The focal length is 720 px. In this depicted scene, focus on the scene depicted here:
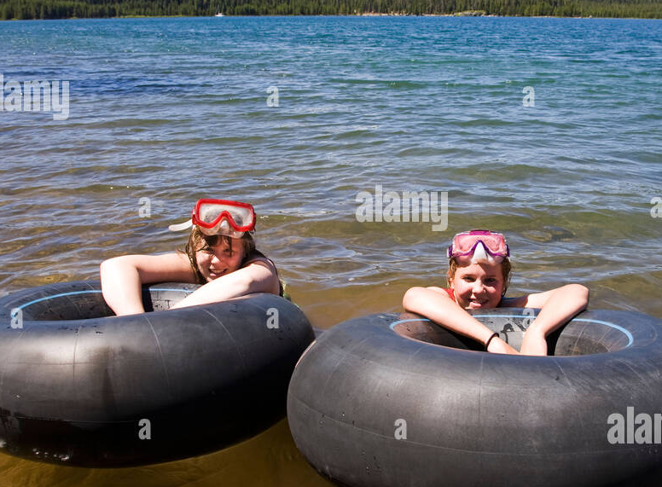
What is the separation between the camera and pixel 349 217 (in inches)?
334

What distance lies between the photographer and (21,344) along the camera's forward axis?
3539 mm

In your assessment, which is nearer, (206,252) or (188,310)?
(188,310)

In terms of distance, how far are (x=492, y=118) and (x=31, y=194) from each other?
30.5 ft

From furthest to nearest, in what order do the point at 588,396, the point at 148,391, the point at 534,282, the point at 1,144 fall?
the point at 1,144, the point at 534,282, the point at 148,391, the point at 588,396

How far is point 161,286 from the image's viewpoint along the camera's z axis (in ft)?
15.4

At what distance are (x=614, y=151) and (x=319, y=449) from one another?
1015 cm

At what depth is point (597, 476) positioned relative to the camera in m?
2.78

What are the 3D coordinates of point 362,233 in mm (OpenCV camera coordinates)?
(362, -113, 8012)

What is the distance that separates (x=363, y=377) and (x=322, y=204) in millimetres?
6051

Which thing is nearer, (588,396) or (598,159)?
(588,396)

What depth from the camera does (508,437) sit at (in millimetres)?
2780

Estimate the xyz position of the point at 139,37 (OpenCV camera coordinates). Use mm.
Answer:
(-15303, -16655, 60288)

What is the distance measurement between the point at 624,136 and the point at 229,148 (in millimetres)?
7254

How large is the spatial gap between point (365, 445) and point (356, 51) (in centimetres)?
3605

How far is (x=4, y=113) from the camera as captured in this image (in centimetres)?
1697

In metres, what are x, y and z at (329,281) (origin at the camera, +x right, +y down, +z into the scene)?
(0.00, 0.35, 6.69)

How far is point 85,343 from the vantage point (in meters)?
3.45

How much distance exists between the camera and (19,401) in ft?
11.3

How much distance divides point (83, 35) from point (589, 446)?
224ft

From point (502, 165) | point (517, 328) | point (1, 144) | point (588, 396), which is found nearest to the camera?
point (588, 396)

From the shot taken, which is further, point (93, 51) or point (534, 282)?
point (93, 51)

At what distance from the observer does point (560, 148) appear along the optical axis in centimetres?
1195
